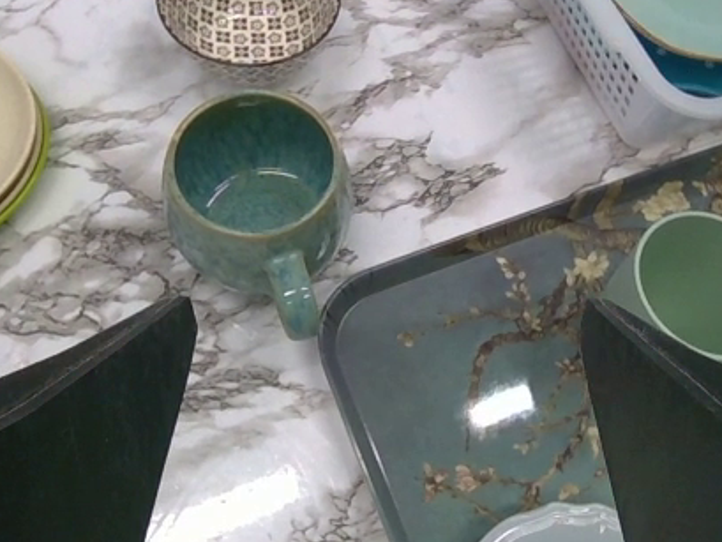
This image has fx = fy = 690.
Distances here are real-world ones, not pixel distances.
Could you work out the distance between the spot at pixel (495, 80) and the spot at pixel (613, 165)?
10.7 centimeters
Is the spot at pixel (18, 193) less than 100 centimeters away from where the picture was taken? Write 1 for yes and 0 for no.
1
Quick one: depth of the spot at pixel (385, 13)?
52.2 centimeters
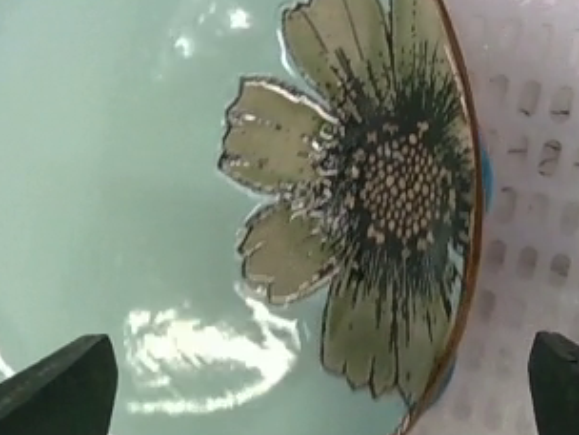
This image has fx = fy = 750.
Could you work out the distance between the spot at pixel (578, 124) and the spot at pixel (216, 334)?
11.8 centimeters
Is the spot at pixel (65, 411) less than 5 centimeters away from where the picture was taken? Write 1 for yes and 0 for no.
0
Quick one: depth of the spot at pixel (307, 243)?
19.2 centimeters
